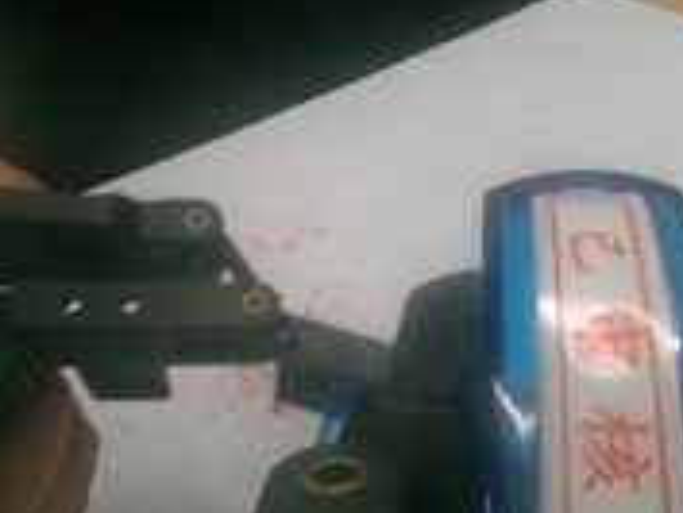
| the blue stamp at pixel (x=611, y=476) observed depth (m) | 0.072 |
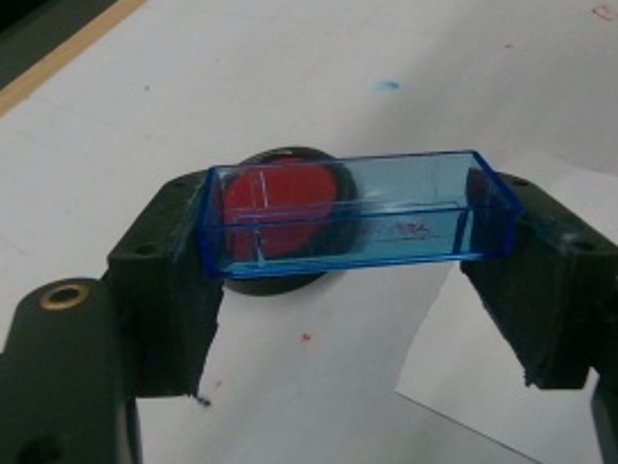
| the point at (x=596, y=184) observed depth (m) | 0.174 |
